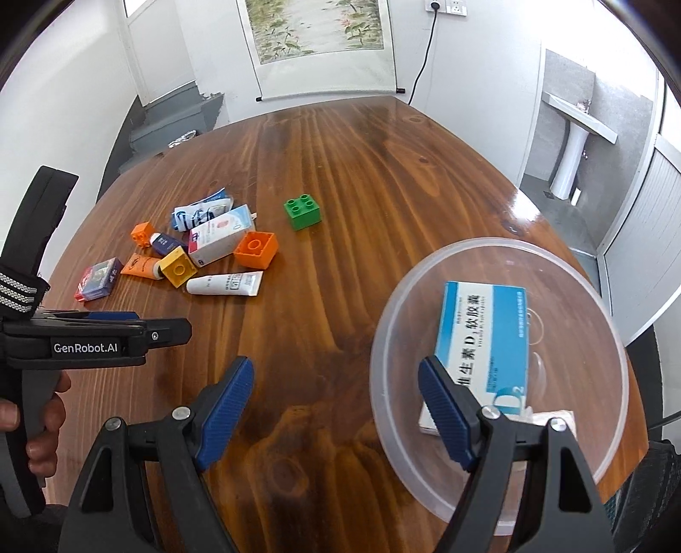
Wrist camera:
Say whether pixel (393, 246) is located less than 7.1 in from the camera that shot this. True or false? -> false
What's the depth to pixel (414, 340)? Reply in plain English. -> 6.8 in from the camera.
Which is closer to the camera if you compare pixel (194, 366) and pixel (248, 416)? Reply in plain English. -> That would be pixel (248, 416).
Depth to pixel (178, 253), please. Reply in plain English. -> Close to 9.1 in.
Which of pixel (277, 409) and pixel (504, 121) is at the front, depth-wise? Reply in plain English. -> Pixel (277, 409), by the look of it.
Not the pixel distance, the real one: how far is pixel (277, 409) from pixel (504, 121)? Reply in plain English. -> It comes to 51.5 in.
